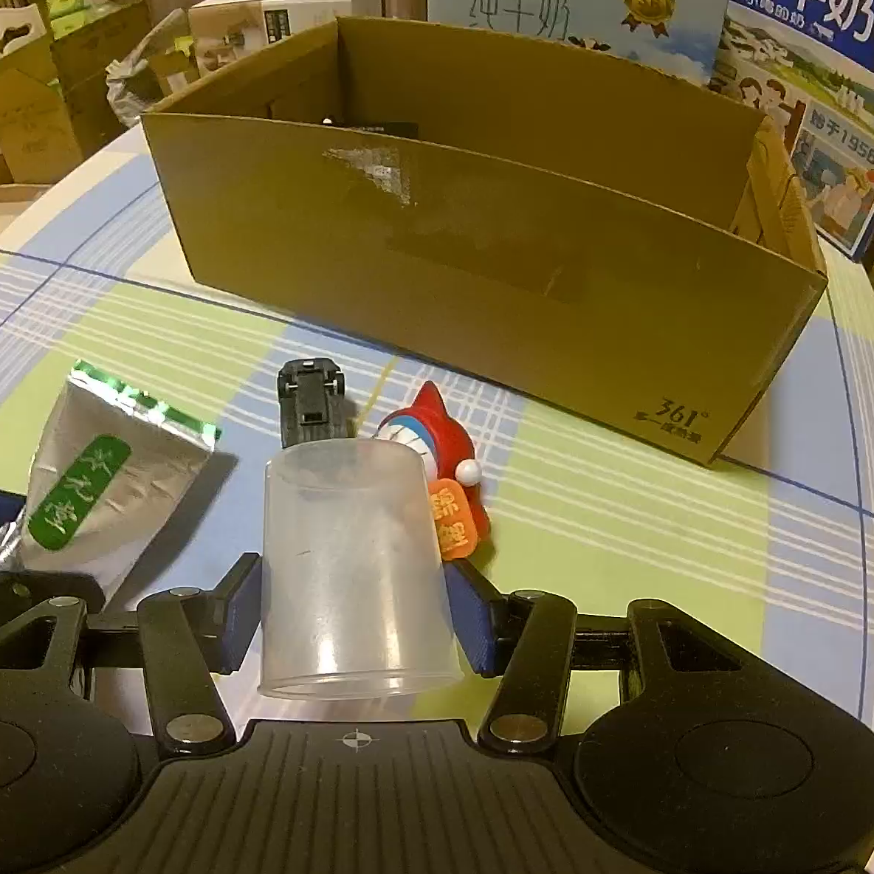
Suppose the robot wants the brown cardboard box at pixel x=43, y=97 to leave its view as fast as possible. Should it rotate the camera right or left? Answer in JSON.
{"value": "right"}
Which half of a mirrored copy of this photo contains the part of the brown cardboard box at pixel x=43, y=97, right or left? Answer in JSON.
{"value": "right"}
